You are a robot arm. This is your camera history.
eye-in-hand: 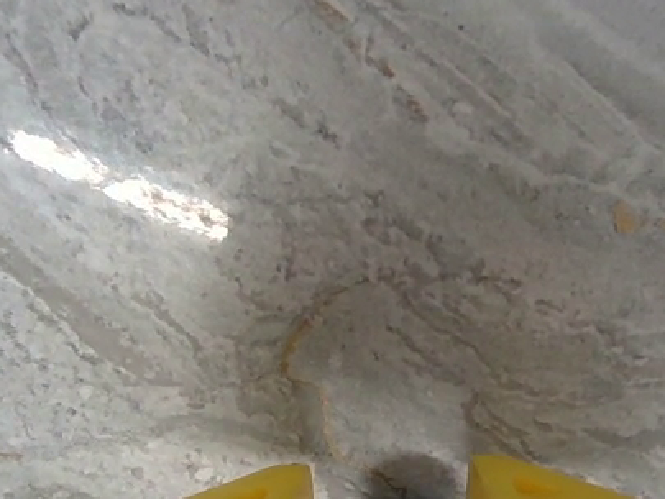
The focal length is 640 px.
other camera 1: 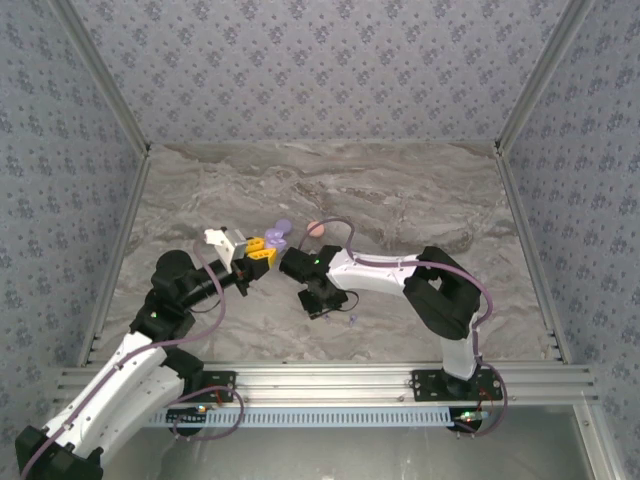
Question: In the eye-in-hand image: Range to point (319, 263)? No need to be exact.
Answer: The camera sees point (319, 263) at a depth of 9 centimeters.

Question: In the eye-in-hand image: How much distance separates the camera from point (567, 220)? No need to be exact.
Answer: The estimated depth of point (567, 220) from the camera is 8 centimeters.

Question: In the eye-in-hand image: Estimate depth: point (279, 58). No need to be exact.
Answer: Point (279, 58) is at a depth of 8 centimeters.

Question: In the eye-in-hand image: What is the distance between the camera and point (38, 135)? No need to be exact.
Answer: Looking through the camera, point (38, 135) is about 9 centimeters away.

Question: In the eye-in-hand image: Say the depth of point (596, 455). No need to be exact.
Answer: Along the camera's viewing axis, point (596, 455) is 10 centimeters out.

